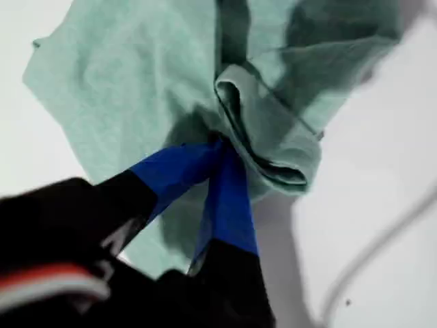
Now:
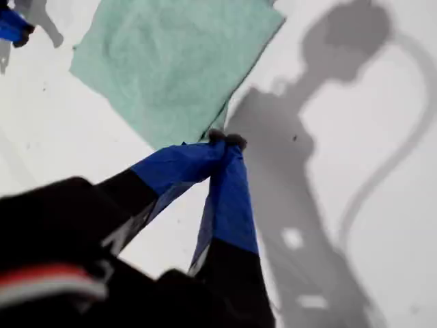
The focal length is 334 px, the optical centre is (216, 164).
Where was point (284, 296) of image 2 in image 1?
out of view
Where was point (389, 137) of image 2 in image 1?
out of view
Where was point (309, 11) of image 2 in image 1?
[363, 133]
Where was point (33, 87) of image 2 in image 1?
out of view
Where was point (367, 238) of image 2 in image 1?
out of view
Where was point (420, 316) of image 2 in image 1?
out of view
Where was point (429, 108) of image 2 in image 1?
out of view
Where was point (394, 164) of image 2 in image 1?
out of view
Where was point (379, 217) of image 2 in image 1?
out of view
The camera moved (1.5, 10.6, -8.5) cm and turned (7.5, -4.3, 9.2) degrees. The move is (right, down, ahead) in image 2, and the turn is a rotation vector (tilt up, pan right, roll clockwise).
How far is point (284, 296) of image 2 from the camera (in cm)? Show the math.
In image 1: out of view, so can't triangulate
Depth by eye ≈ 27.9 cm
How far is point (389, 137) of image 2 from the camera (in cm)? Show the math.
In image 1: out of view, so can't triangulate
Depth by eye ≈ 23.0 cm
